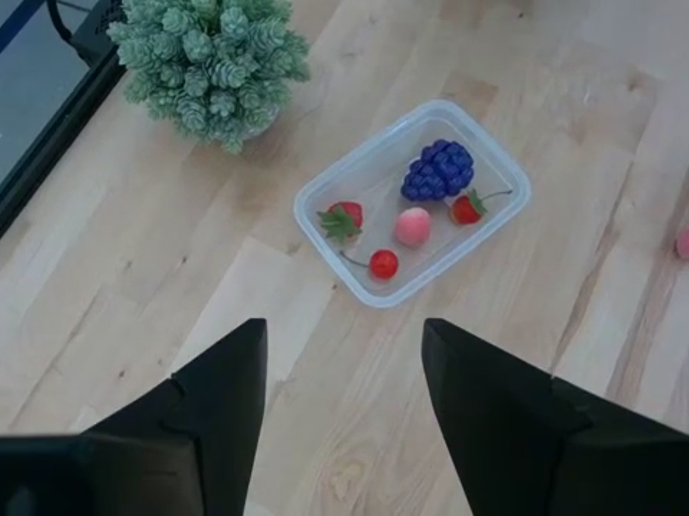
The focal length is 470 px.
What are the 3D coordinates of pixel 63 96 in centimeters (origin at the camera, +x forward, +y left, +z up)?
(141.4, 90.0, 51.9)

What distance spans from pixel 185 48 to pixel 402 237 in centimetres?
22.8

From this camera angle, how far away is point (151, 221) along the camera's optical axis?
42.2 cm

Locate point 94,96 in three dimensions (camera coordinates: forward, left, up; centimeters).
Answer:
(44.5, 25.1, 16.2)

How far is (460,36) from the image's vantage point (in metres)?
0.495

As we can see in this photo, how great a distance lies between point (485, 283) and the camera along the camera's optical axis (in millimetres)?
417

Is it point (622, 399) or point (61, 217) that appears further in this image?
point (61, 217)

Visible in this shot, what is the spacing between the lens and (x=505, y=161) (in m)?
0.391

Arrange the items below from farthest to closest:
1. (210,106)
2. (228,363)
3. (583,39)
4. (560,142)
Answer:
(583,39)
(560,142)
(210,106)
(228,363)

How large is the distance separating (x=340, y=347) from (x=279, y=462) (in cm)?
10.5

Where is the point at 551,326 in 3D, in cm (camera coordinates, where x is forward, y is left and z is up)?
(40.9, -17.5, -5.8)

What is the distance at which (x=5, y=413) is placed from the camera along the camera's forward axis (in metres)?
0.369

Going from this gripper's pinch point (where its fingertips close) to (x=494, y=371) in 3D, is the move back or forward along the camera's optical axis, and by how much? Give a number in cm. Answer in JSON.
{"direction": "back", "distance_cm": 3.2}

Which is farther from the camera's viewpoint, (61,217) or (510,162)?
(61,217)

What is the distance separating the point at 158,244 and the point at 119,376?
4.77 inches

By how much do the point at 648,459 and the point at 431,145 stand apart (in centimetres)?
41.1

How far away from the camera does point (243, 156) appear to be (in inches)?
17.49

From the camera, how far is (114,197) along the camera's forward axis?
1.402ft

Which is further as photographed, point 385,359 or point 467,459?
point 385,359

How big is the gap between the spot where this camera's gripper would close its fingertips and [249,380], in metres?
0.033

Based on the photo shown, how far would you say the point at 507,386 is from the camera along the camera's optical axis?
0.073 metres

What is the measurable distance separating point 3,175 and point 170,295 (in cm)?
131.3

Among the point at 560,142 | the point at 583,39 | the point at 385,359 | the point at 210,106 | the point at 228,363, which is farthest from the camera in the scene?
the point at 583,39

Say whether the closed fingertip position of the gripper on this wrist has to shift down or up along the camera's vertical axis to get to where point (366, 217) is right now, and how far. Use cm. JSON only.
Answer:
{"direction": "up", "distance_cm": 5.7}

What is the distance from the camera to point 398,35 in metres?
0.492

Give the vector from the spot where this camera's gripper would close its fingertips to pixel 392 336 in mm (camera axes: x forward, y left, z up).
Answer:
(291, -39, -47)

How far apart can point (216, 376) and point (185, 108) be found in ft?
1.048
